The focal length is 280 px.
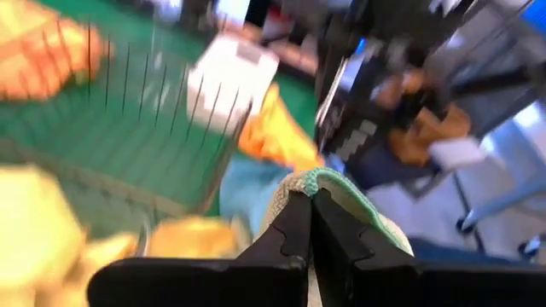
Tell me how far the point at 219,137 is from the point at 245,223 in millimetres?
200

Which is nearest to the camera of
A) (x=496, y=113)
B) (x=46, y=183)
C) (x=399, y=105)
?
(x=46, y=183)

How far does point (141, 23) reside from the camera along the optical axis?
0.623 metres

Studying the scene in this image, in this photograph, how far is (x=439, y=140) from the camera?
1069mm

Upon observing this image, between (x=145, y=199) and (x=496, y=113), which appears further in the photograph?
(x=496, y=113)

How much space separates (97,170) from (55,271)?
0.610 feet

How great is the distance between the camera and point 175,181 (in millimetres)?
426

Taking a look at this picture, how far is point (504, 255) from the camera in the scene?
188.8 cm

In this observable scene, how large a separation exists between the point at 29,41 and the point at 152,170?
10.53 inches

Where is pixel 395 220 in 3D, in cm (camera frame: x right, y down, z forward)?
(74.6, 39.8, 170.8)

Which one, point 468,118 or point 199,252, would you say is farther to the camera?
point 468,118

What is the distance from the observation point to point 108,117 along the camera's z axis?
0.449 m

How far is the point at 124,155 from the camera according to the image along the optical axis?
420mm

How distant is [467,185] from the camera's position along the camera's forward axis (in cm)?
223.9

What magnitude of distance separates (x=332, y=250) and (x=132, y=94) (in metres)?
0.523

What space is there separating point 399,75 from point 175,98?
0.400 metres

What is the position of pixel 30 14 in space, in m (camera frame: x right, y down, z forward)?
(-0.390, -0.227, 0.436)

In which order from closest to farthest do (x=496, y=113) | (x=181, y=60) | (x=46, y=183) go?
(x=46, y=183) → (x=181, y=60) → (x=496, y=113)

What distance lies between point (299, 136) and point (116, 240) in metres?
0.358

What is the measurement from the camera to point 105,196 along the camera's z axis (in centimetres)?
37.4

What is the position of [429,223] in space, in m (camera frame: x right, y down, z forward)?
(1.014, 0.444, 1.803)

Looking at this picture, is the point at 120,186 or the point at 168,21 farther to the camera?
the point at 168,21

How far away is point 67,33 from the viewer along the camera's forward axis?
438 mm
